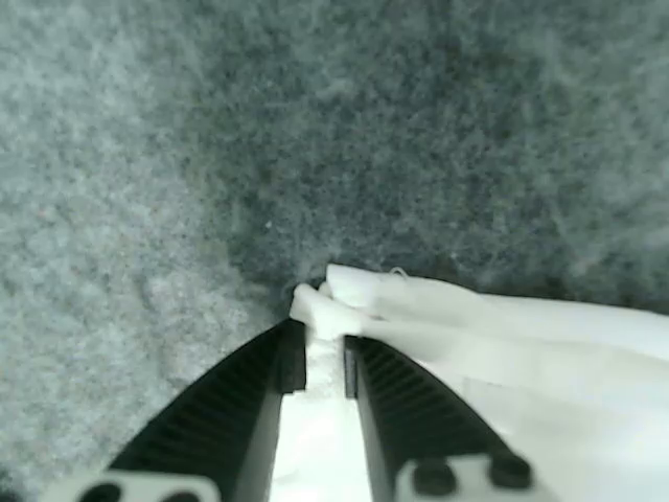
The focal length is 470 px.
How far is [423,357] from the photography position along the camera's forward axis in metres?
0.128

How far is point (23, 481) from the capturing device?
176 millimetres
